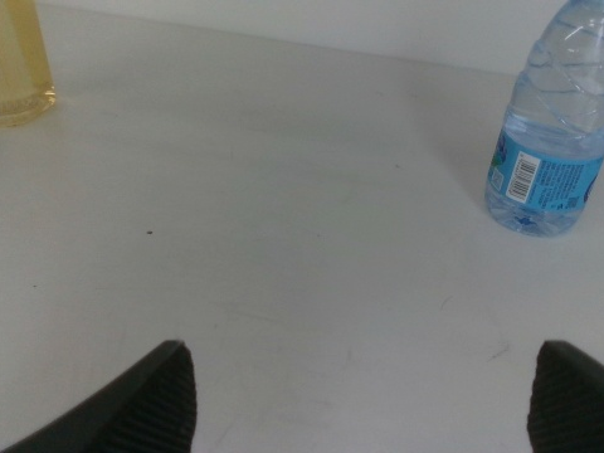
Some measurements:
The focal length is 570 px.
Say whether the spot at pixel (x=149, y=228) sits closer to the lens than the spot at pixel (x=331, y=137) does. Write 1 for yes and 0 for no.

1

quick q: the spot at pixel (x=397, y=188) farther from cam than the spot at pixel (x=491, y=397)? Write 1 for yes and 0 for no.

1

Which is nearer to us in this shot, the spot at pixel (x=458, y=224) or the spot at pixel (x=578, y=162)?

The spot at pixel (x=578, y=162).

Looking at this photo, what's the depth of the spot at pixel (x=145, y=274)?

About 12.8 inches.

